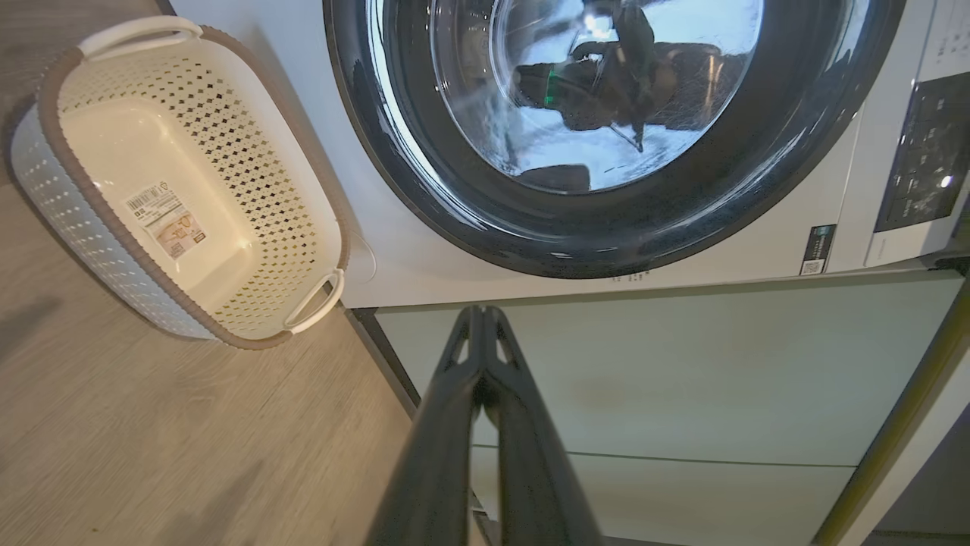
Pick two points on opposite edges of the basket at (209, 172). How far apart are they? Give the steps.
Real span ≈ 25.2 cm
Opposite edges: (88, 266), (288, 112)
Span in the image = √((288 - 88)² + (266 - 112)²) = 252 px
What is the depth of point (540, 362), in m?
0.615
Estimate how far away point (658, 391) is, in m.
0.588
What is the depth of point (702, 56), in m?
0.336
